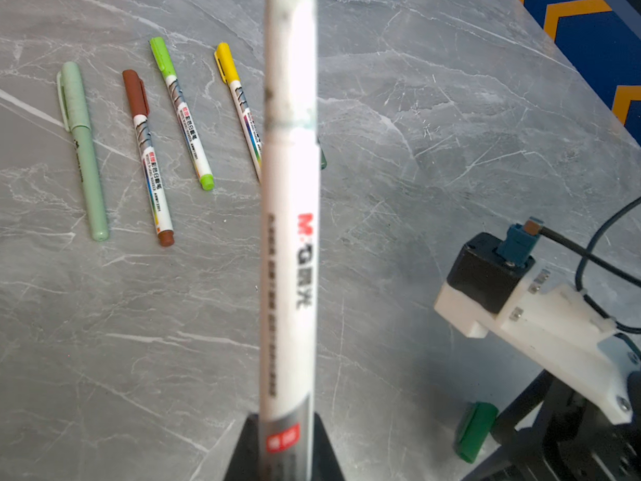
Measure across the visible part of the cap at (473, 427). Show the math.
Actual size ≈ 4.0 cm
Endpoints: (459, 457), (487, 402)
Size in pixels = √((487 - 459)² + (457 - 402)²) = 62 px
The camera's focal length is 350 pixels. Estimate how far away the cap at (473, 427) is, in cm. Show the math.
Depth = focal length · actual size / size in pixels = 350 · 4.0 / 62 = 22.6 cm
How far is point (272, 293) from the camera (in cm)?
6.0
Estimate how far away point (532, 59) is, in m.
0.476
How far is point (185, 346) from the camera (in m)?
0.216
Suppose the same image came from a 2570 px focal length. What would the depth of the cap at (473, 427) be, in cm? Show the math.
Depth = focal length · actual size / size in pixels = 2570 · 4.0 / 62 = 165.8 cm
